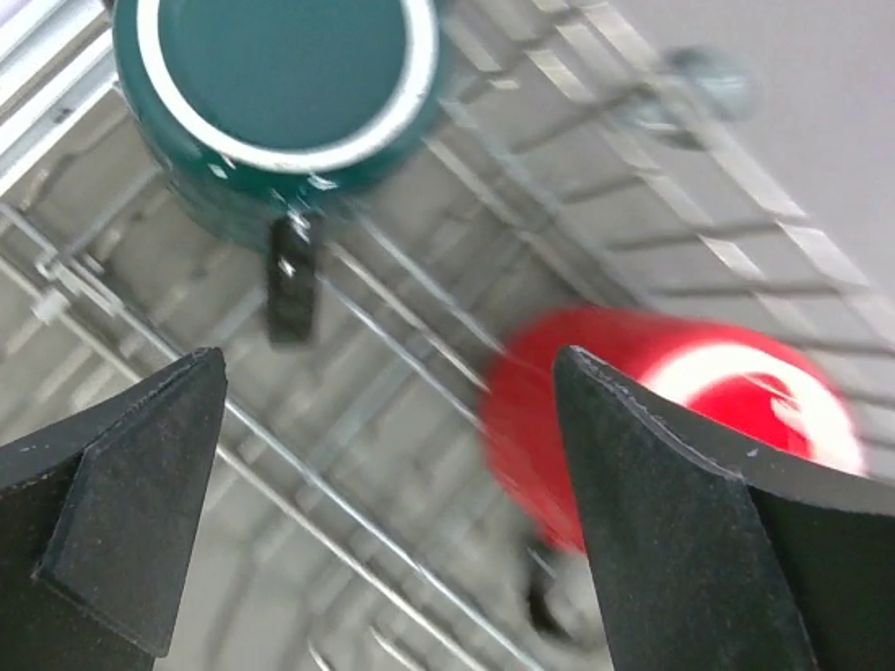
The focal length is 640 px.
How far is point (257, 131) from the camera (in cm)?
14.6
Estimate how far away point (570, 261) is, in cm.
26.2
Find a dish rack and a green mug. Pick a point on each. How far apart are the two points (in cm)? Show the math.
Dish rack: pixel (36, 272), depth ≈ 22.1 cm
Green mug: pixel (279, 36), depth ≈ 15.0 cm
Gap across the image ≈ 11.1 cm
Depth gap = 22.1 - 15.0 = 7.1 cm
Total distance = sqrt(gap across the image^2 + depth gap^2) = sqrt(11.1^2 + 7.1^2) = 13.2 cm
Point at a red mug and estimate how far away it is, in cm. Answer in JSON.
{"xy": [729, 373], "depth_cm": 16.9}
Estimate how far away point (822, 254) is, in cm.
28.8
